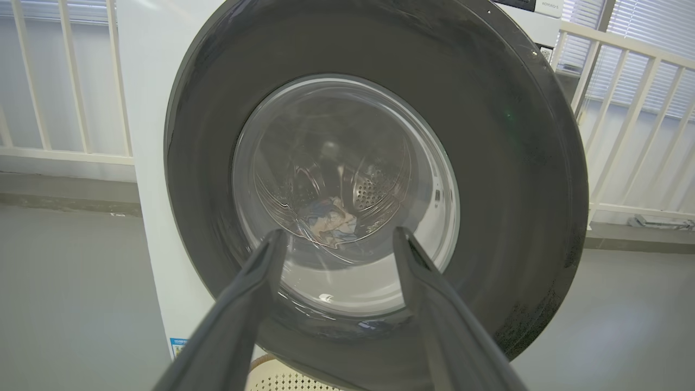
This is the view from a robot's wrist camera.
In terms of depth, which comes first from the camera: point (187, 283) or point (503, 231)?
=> Point (503, 231) is nearer the lens.
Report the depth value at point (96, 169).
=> The camera is 106.2 cm from point (96, 169).
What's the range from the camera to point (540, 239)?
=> Point (540, 239) sits about 20.5 cm away.
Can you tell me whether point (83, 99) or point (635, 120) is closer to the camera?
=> Pretty sure it's point (83, 99).
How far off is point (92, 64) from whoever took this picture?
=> About 92.1 cm.
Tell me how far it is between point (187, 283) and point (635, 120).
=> approx 183.4 cm
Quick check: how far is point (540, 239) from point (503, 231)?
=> Straight line: 2.7 cm.
